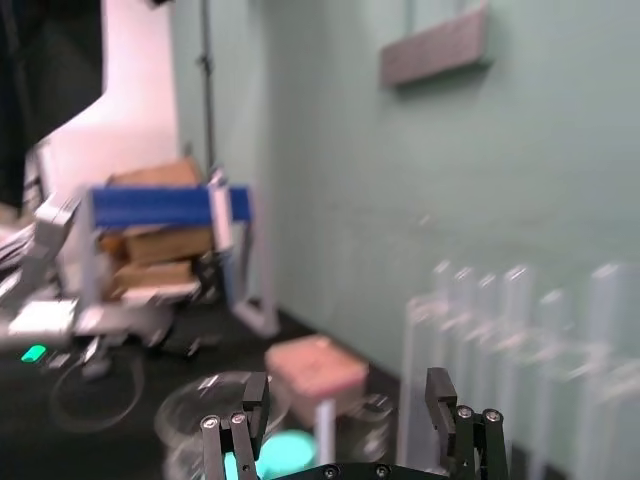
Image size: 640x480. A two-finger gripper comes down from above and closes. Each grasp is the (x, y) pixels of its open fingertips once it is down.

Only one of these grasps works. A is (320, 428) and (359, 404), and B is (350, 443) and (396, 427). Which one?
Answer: B

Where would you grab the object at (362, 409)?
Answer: [[350, 449], [390, 417]]

